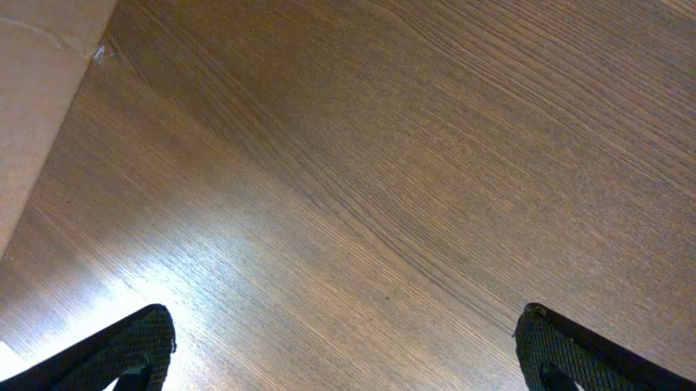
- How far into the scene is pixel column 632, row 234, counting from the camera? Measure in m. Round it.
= 0.27
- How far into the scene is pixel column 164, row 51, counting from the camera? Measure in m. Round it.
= 0.36
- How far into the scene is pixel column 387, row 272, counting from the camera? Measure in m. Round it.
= 0.32
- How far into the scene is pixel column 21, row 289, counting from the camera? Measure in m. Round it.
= 0.43
